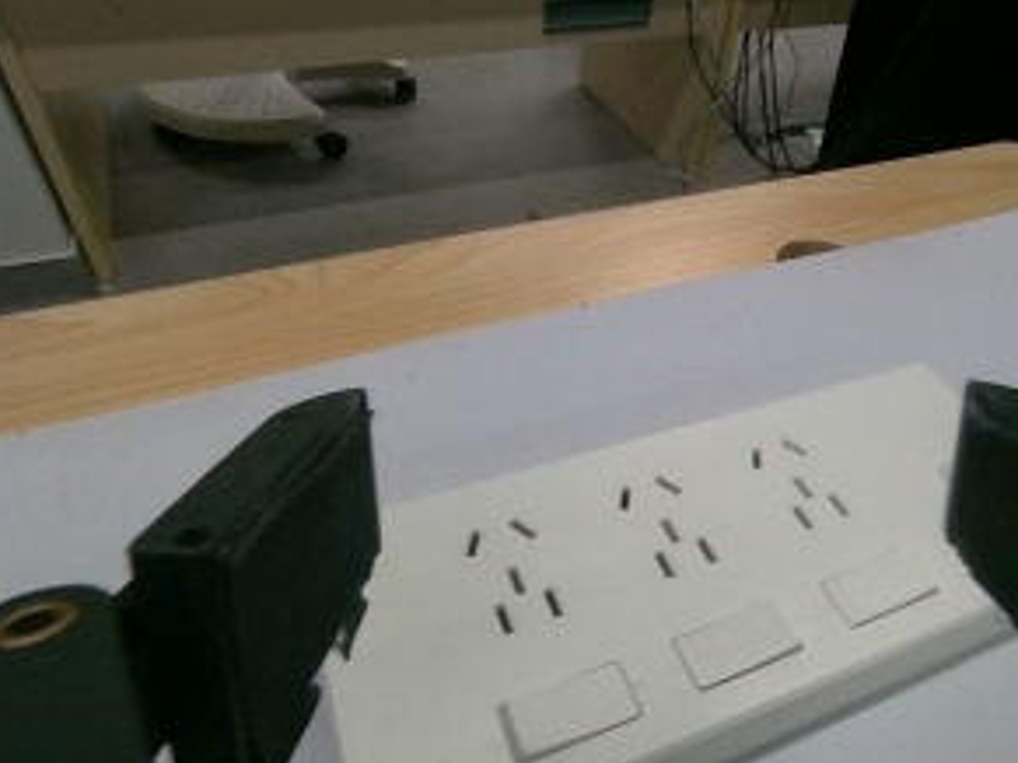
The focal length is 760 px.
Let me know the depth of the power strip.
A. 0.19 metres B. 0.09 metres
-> A
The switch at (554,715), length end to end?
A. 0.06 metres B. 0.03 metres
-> B
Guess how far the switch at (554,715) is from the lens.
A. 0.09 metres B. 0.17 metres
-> B
